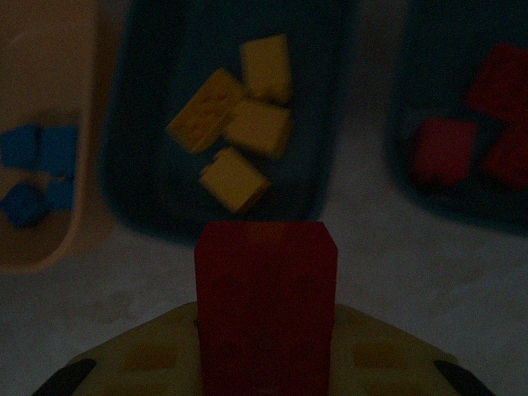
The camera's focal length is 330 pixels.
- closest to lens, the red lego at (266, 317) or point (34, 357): The red lego at (266, 317)
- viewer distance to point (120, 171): 0.249 m
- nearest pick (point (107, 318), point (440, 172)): Point (440, 172)
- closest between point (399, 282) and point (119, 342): Point (119, 342)
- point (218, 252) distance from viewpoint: 0.069 m
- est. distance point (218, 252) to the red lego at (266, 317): 0.018 m
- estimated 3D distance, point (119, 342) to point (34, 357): 0.318 m
